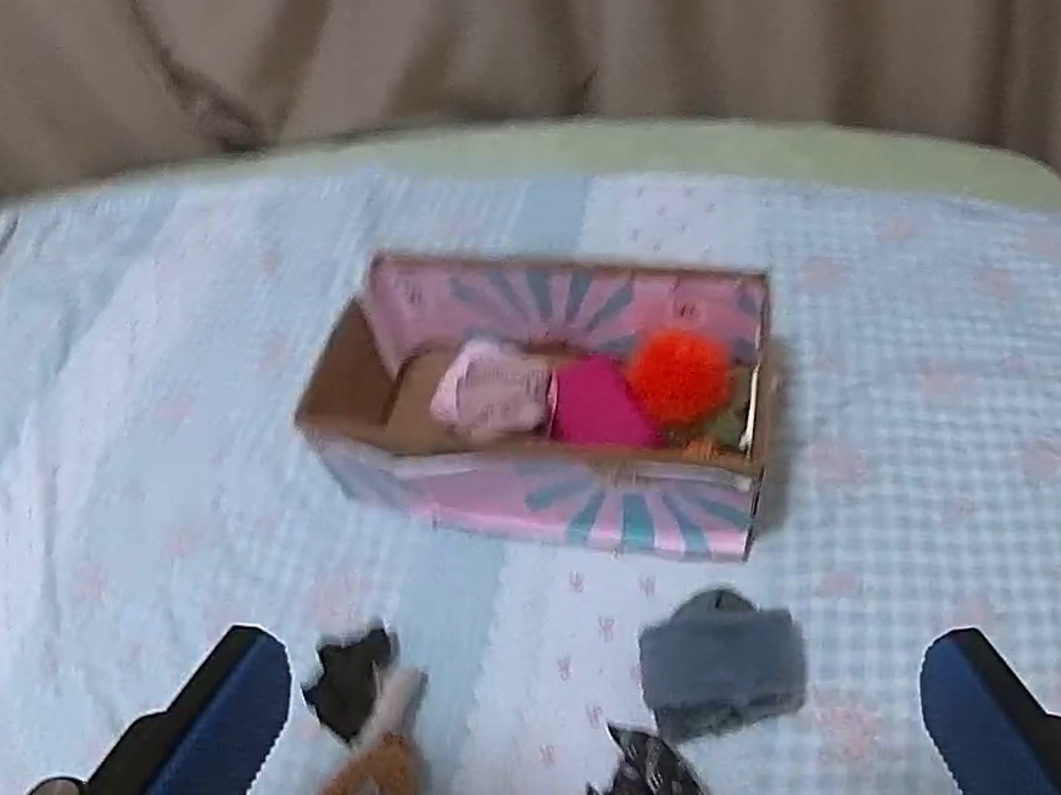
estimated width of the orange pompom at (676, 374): 2.9 inches
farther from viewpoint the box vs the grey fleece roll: the box
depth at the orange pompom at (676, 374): 20.7 inches
